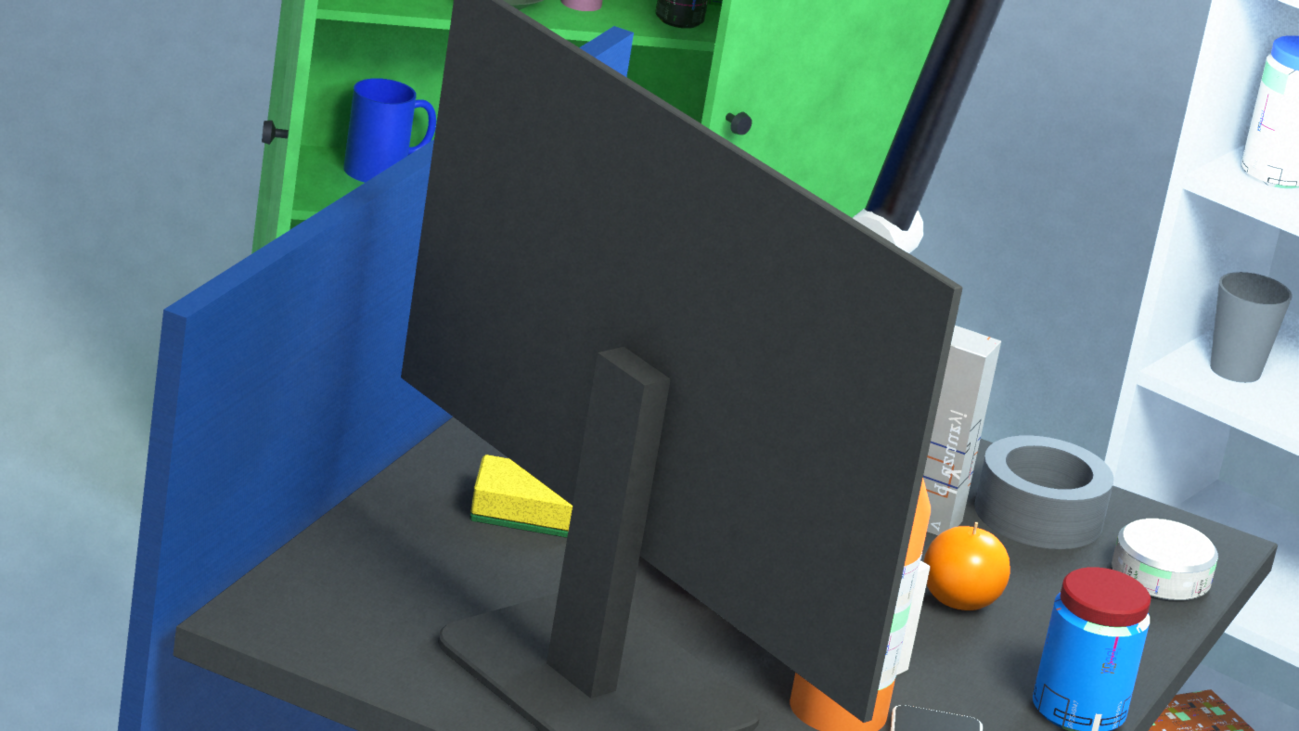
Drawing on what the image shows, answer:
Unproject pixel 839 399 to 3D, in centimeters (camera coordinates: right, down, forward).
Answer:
(13.2, 2.4, 275.8)

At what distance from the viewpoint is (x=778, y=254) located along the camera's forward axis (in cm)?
277.9

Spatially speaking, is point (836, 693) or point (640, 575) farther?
point (640, 575)

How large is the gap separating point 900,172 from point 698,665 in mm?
505

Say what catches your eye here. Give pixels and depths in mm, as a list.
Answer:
- jar [1092,650]: 3045 mm
- monitor [667,383]: 2896 mm

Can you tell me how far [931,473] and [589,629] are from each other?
1.466ft

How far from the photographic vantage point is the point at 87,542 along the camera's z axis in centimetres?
462.9

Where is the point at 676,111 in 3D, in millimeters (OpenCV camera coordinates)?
(20, -182, 2842)

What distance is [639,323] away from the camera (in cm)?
291.4

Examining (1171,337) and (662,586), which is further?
(1171,337)

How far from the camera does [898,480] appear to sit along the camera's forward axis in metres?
2.73

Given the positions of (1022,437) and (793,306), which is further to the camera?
(1022,437)

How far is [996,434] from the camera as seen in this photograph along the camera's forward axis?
206.14 inches

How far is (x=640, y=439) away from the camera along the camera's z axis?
2.90 m

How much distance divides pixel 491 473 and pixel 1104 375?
7.639 ft

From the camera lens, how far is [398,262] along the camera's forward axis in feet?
10.57

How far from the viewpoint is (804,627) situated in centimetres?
283.2

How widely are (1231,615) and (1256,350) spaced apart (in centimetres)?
103.2
